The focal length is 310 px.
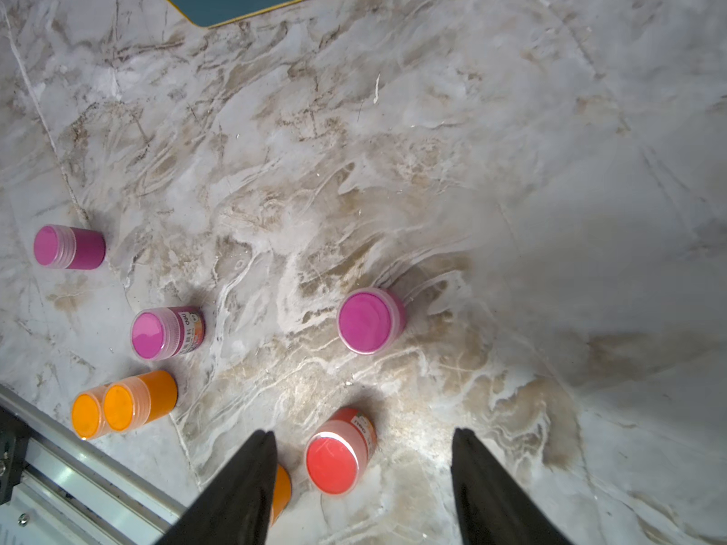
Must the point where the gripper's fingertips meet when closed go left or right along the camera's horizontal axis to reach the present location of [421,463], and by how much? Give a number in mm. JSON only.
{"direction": "right", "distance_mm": 34}

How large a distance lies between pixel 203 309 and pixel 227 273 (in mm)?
34

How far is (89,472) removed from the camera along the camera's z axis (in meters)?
0.27

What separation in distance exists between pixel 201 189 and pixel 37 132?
0.22 meters

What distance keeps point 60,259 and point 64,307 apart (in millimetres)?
69

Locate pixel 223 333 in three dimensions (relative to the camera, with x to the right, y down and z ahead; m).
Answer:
(-0.104, 0.042, 0.229)

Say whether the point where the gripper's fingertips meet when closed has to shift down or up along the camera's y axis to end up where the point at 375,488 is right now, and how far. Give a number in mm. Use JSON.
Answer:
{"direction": "down", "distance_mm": 74}

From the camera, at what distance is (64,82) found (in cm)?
29.7

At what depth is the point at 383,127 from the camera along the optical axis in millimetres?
198

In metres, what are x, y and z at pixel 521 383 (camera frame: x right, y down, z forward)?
(0.087, 0.057, 0.168)

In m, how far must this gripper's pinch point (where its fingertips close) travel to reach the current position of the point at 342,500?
0.13

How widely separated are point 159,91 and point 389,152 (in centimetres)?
21.3

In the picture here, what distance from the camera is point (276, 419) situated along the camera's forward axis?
21.2 cm

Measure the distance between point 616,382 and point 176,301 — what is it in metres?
0.29

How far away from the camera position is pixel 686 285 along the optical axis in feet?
0.49

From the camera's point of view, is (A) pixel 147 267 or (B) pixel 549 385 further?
(A) pixel 147 267

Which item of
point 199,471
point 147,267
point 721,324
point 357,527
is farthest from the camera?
point 147,267

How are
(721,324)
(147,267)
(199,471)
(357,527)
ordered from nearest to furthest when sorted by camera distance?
(721,324) < (357,527) < (199,471) < (147,267)

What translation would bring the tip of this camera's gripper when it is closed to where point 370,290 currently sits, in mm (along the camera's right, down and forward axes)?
(3, -41, 66)

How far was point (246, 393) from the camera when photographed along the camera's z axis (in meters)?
0.22

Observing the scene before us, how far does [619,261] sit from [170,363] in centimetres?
30.6

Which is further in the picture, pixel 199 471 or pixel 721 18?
pixel 199 471

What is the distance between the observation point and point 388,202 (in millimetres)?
195

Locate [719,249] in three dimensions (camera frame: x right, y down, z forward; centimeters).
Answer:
(17.0, -1.0, 14.5)

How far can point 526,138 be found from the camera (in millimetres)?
172

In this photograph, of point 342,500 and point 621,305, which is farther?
point 342,500

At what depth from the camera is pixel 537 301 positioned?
6.59 inches
